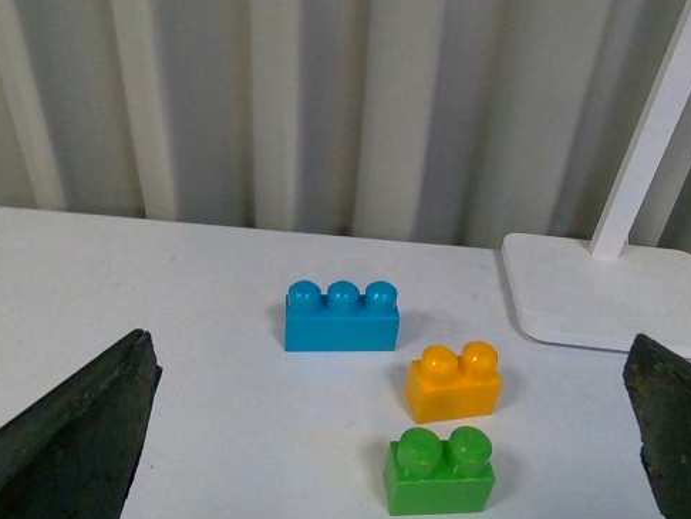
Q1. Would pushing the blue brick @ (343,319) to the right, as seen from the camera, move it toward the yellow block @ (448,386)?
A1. yes

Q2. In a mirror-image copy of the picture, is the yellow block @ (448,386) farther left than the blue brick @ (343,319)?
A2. yes

